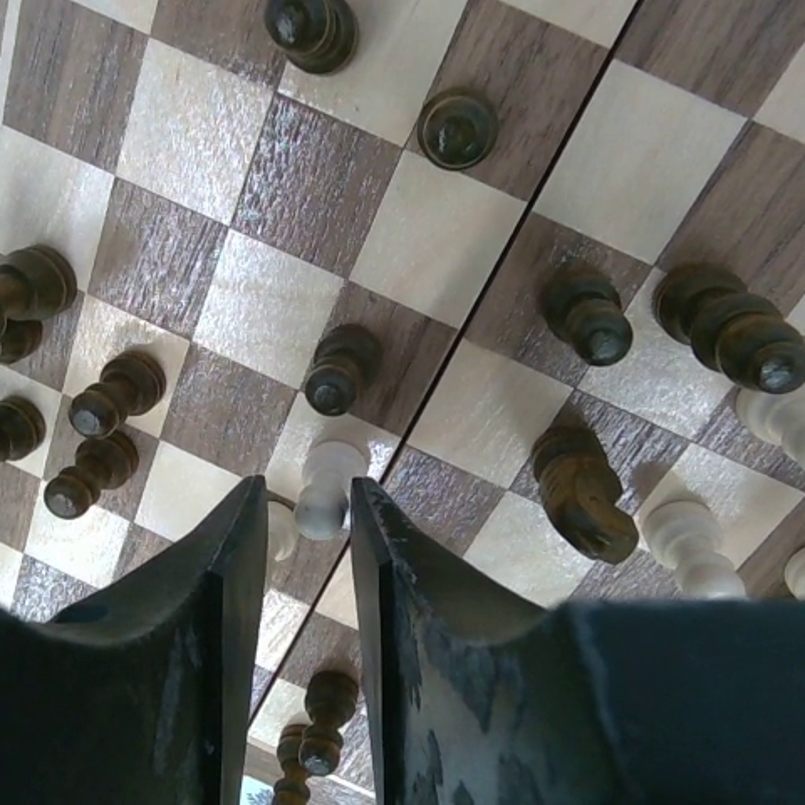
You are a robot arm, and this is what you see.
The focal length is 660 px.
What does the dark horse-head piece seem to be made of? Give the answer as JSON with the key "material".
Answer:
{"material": "wood"}
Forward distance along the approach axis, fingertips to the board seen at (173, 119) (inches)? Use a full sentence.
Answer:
For the fingertips to be even with the board seen at (173, 119), the arm must advance 2.4 in.
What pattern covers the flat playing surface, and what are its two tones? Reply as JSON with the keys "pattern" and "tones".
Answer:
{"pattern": "checkered", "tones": ["light cream", "brown"]}
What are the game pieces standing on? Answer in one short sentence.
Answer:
They are standing on a chessboard.
